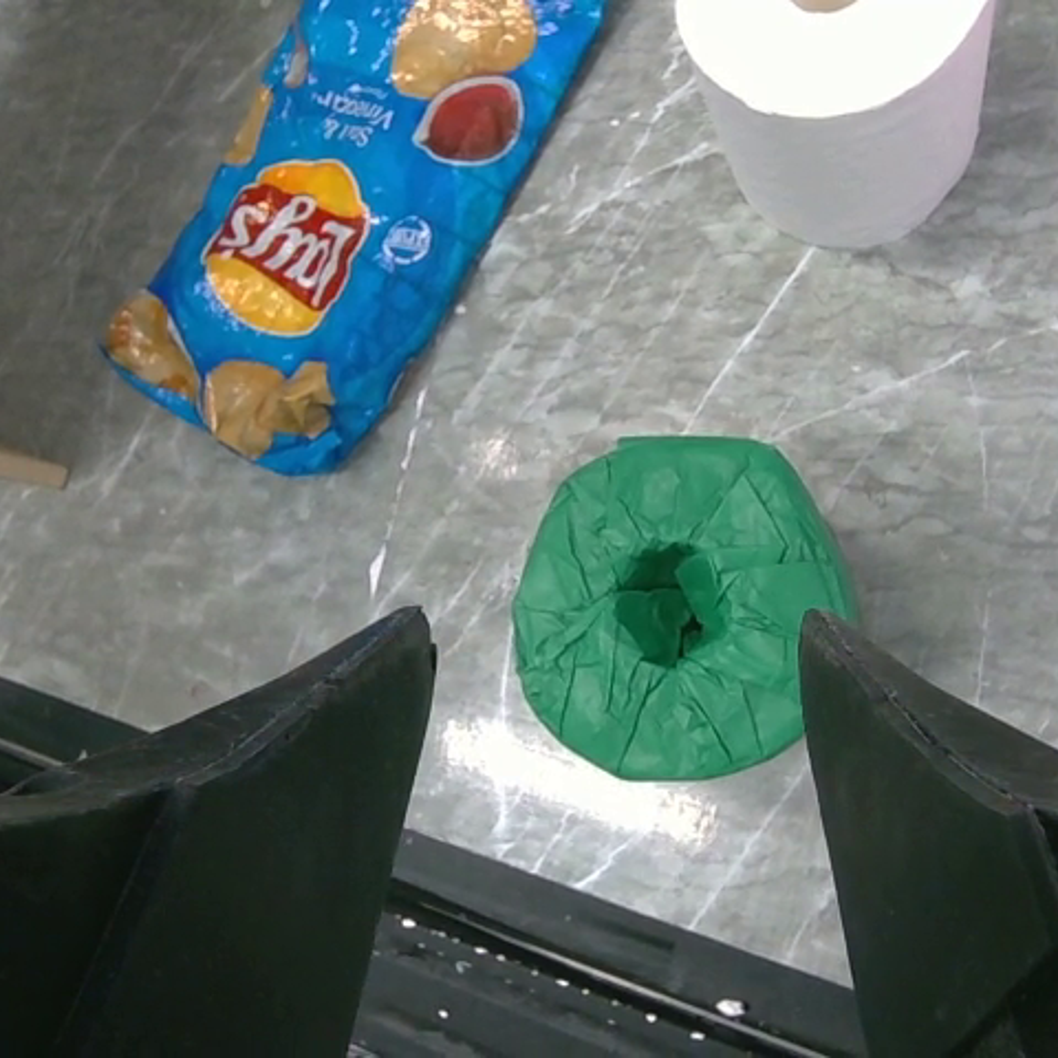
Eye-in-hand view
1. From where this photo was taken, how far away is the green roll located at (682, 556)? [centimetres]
approximately 28.1 centimetres
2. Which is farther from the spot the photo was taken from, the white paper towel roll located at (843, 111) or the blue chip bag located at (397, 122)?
the blue chip bag
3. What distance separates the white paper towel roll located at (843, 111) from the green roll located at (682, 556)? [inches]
approximately 6.3 inches
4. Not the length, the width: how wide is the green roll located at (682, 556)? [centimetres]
approximately 11.2 centimetres
